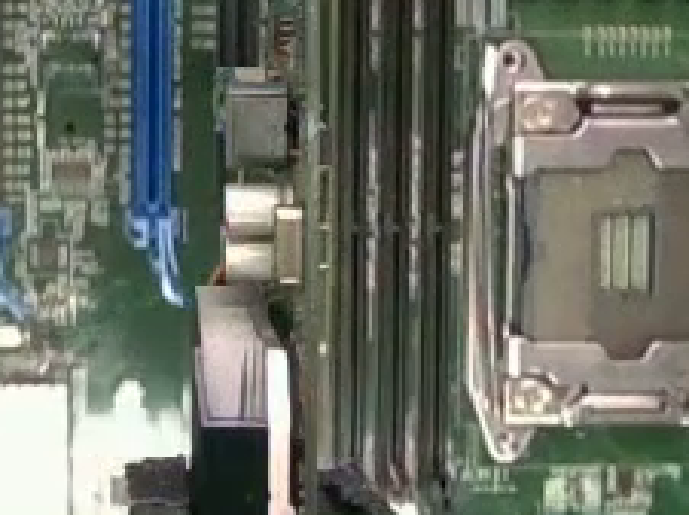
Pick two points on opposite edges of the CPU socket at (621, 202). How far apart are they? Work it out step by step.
True size ≈ 8.3 cm
Endpoints: (621, 83), (621, 422)
Apparent size = 422 - 83 = 339 px
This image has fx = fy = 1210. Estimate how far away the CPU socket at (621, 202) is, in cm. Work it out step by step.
Depth = focal length * true size / apparent size = 1210 * 8.3 / 339 = 29.6 cm
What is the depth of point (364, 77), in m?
0.29
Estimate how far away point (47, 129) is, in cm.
28.8
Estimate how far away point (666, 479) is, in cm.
29.7
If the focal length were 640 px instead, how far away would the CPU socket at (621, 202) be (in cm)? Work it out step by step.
Depth = focal length * true size / apparent size = 640 * 8.3 / 339 = 15.7 cm
